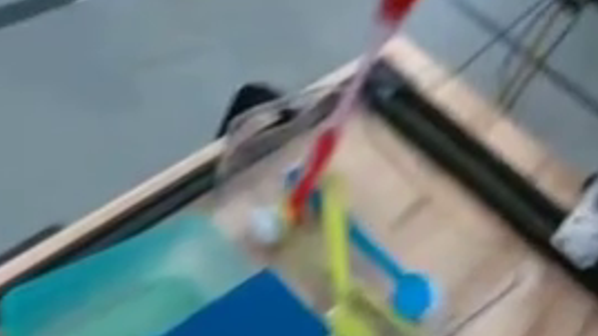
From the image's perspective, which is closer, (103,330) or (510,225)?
(103,330)

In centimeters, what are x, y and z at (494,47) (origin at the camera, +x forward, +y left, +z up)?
(294.6, -75.6, 45.7)

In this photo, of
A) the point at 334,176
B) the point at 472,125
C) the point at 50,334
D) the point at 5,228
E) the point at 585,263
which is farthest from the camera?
the point at 5,228

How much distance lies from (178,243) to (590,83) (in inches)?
110.21

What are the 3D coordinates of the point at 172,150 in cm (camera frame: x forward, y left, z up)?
(191.8, 33.9, 4.4)

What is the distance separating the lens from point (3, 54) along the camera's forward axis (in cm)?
191.5

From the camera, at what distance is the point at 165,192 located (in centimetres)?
64.9

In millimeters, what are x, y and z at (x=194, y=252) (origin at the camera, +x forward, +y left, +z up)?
(604, 89, -72)

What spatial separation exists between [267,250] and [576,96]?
2.57m

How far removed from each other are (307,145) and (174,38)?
154.6cm

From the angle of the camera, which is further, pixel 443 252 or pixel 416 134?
pixel 416 134

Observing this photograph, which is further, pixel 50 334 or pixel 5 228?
pixel 5 228

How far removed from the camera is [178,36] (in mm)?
2255

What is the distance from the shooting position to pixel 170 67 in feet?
7.01

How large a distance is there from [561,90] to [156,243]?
8.739 ft

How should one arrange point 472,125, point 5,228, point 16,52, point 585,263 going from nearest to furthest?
1. point 585,263
2. point 472,125
3. point 5,228
4. point 16,52

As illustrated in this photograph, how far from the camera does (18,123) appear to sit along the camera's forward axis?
5.818ft

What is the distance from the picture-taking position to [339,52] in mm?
2524

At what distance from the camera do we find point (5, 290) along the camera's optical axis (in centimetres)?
52.6

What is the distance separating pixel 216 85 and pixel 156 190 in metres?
1.54

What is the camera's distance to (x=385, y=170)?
0.82 m

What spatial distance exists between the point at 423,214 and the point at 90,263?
39.5 centimetres

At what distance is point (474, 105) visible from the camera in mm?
967
